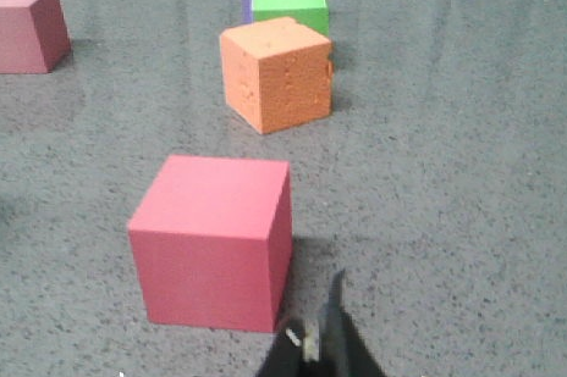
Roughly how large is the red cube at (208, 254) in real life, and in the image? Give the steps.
Physical size ≈ 8.2 cm
Opposite edges: (205, 326), (214, 158)
Size in pixels = sqrt((214 - 205)^2 + (326 - 158)^2) = 168 px
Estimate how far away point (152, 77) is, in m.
0.521
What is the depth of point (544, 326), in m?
0.287
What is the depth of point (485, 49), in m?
0.557
